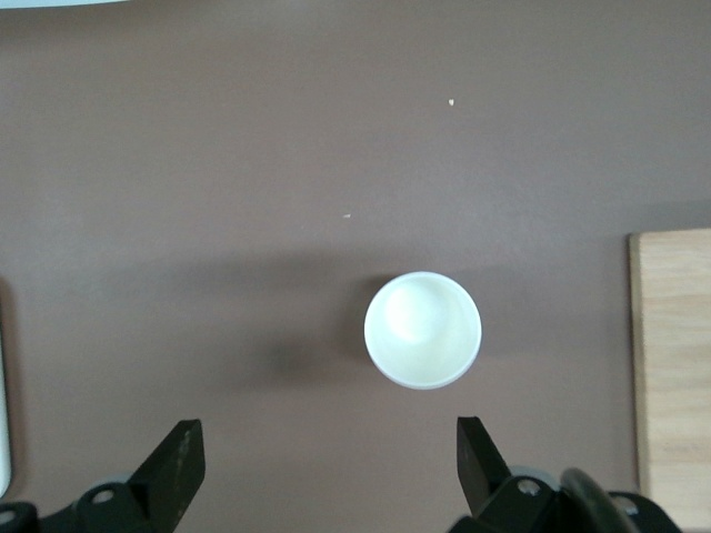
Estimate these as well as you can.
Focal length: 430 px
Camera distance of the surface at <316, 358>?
~37.2cm.
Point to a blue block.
I can't tell, because I don't see any blue block.
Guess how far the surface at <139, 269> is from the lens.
~38.0cm.
